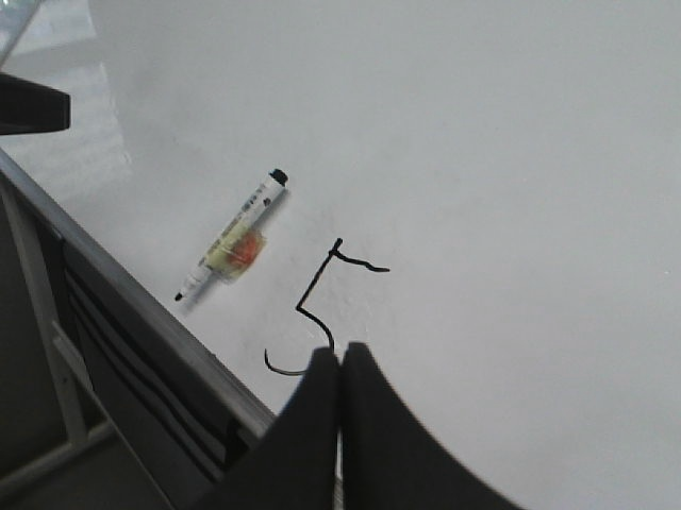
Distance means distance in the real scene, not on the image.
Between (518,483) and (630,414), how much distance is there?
2.65 inches

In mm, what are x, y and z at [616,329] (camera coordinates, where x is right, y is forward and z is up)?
(144, 278, -46)

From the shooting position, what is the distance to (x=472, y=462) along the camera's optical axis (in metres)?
0.292

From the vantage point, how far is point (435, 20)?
1.312ft

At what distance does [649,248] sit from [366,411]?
25.6cm

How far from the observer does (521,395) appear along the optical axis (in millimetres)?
291

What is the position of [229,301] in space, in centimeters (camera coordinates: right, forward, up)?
(-9.2, 41.6, -4.6)

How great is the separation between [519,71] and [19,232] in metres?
0.907

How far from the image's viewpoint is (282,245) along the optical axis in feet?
1.339

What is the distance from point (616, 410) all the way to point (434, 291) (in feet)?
0.388

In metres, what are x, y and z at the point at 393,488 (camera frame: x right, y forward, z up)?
(0.006, 0.064, -0.030)

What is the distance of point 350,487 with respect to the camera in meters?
0.089

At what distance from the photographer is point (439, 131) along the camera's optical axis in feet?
1.213

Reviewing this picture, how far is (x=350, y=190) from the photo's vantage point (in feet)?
1.289

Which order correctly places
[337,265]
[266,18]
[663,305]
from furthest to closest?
[266,18] > [337,265] > [663,305]

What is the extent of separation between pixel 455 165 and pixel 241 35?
284 mm

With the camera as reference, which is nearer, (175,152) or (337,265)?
(337,265)

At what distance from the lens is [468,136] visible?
0.357 m

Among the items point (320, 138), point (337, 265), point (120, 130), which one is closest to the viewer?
point (337, 265)

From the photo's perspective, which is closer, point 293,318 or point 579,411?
point 579,411

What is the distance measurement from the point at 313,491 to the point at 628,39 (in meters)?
0.349

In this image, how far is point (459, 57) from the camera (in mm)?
379

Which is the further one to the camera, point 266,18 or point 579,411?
point 266,18
